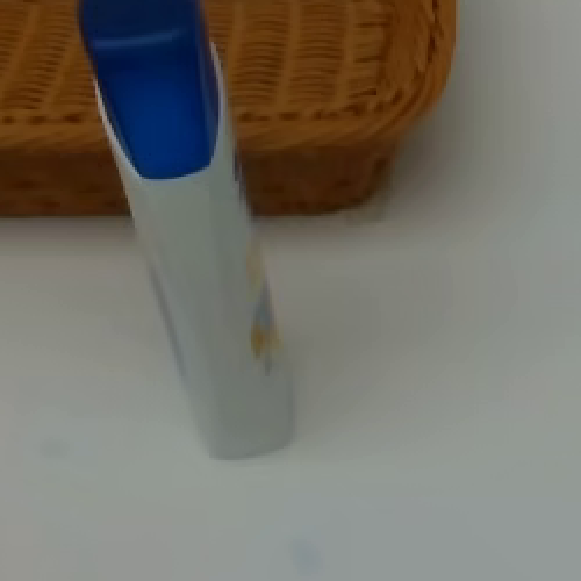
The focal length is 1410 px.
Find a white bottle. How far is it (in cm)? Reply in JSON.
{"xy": [159, 82], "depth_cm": 35.7}
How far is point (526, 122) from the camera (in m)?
0.575
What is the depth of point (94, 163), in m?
0.514
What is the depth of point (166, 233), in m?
0.387
